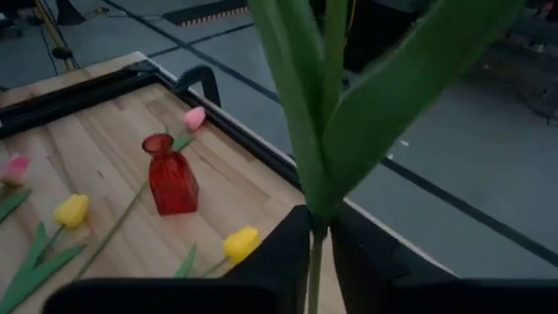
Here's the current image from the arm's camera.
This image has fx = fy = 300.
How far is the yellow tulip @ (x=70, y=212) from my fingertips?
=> The fingertips are 40.9 cm from the yellow tulip @ (x=70, y=212).
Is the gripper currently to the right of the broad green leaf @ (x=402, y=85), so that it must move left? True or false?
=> False
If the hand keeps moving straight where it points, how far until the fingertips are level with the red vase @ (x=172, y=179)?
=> The red vase @ (x=172, y=179) is 25.7 cm ahead.
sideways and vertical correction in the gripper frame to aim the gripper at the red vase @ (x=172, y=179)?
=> The alignment correction needed for the red vase @ (x=172, y=179) in the gripper's own frame is 16.7 cm to the left and 9.4 cm down.
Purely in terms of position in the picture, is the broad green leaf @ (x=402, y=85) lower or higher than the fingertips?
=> In the picture, the broad green leaf @ (x=402, y=85) appears higher than the fingertips.
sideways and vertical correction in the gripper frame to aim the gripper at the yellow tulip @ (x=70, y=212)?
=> The in-plane displacement from the gripper axis to the yellow tulip @ (x=70, y=212) amounts to 30.2 cm to the left and 13.4 cm down.
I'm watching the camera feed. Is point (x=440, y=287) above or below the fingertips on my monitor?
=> In the picture, point (x=440, y=287) is below the fingertips.
